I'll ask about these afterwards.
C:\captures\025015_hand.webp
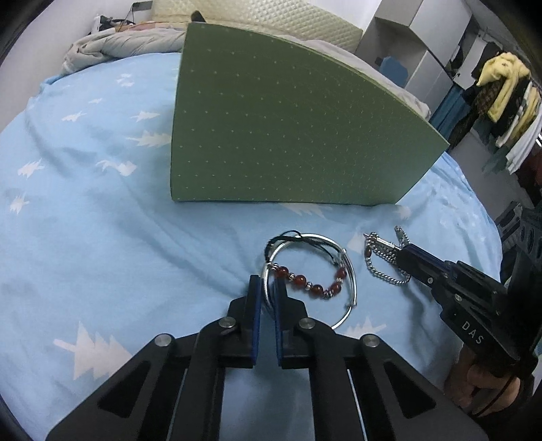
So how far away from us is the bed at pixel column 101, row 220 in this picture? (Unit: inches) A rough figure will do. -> 4 in
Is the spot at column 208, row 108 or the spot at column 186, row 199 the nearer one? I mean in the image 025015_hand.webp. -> the spot at column 208, row 108
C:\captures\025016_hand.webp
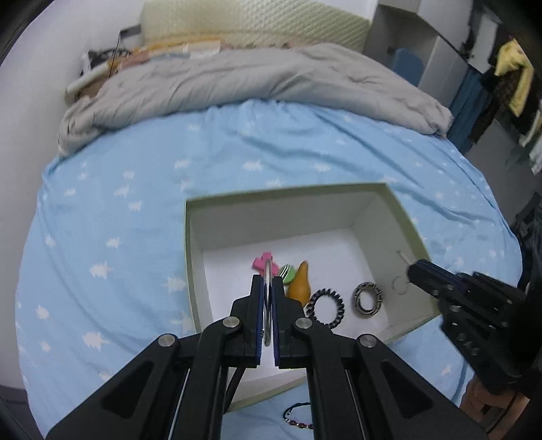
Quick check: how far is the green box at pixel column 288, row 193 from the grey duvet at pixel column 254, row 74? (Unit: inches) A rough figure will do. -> 19 in
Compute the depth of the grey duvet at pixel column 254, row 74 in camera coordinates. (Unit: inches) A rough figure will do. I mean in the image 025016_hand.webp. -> 19 in
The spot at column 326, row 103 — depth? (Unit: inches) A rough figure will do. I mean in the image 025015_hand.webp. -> 4 in
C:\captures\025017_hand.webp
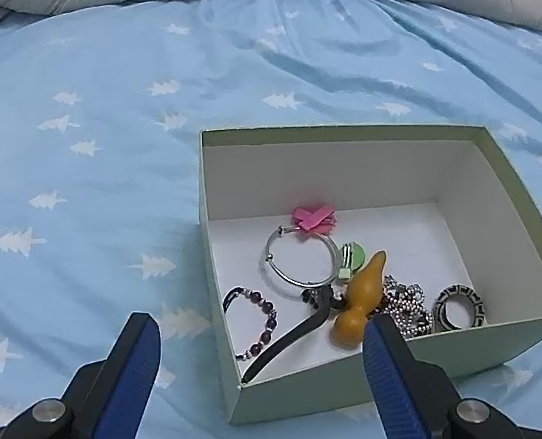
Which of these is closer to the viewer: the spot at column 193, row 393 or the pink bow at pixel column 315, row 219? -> the spot at column 193, row 393
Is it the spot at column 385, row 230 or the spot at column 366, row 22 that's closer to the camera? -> the spot at column 385, row 230
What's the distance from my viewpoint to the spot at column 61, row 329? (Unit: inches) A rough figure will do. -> 13 in
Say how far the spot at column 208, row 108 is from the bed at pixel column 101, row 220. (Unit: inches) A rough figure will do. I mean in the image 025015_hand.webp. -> 4 in
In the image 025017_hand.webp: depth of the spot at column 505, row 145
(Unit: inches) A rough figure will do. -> 20 in
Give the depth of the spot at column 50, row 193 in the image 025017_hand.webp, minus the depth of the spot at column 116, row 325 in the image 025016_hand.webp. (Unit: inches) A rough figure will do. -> 8 in
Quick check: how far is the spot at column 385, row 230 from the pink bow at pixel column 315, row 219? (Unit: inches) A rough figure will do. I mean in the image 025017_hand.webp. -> 3 in
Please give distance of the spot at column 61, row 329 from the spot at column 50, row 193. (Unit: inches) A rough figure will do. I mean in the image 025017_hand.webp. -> 5 in
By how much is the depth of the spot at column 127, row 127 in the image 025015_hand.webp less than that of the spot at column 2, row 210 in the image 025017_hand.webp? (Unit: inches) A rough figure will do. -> 8 in
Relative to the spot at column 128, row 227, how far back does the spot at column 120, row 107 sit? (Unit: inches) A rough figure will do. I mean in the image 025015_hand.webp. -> 3 in
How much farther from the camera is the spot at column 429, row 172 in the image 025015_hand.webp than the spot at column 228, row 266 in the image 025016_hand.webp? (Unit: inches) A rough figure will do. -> 5 in
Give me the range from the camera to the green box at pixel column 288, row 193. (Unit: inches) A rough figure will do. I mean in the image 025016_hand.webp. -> 8 in
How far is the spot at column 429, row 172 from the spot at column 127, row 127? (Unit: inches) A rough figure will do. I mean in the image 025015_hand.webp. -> 24 in
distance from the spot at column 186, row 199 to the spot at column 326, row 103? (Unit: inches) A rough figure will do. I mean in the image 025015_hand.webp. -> 4 in
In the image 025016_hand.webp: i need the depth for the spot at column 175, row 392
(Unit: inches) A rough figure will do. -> 2 in
